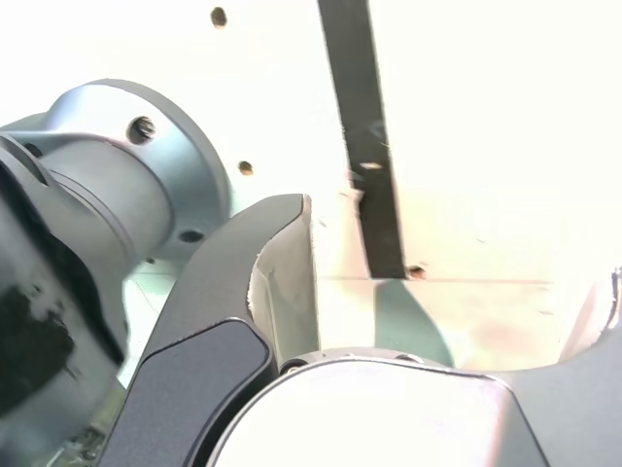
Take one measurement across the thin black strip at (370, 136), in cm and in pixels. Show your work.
Real size ≈ 1.8 cm
Endpoints: (346, 141), (386, 134)
Apparent size = √((386 − 346)² + (141 − 134)²) = 41 px
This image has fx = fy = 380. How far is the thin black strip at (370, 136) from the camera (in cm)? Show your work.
Depth = focal length × real size / apparent size = 380 × 1.8 / 41 = 16.7 cm
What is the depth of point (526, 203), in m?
0.165
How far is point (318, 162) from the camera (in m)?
0.181
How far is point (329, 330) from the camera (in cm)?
25.2
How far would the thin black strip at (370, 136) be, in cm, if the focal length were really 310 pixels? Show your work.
Depth = focal length × real size / apparent size = 310 × 1.8 / 41 = 13.6 cm
